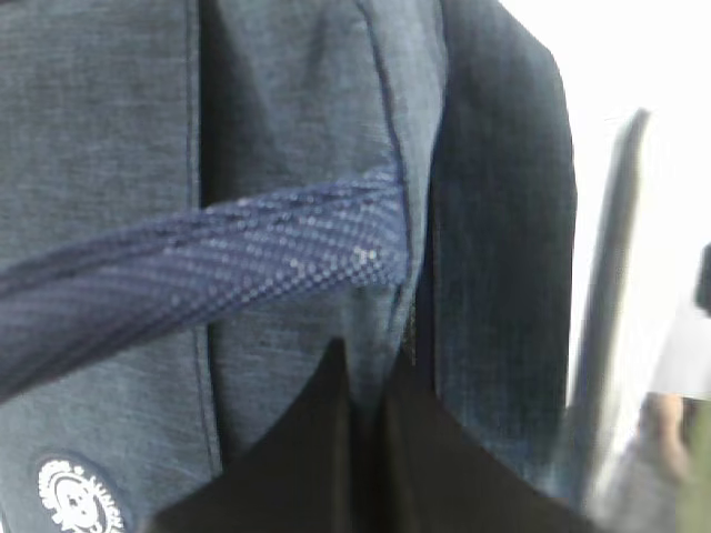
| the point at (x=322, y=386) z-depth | 3.8 in. |
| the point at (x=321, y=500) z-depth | 2.5 in. |
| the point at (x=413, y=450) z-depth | 3.0 in. |
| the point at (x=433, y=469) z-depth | 2.8 in. |
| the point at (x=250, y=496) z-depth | 2.5 in. |
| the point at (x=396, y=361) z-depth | 4.2 in. |
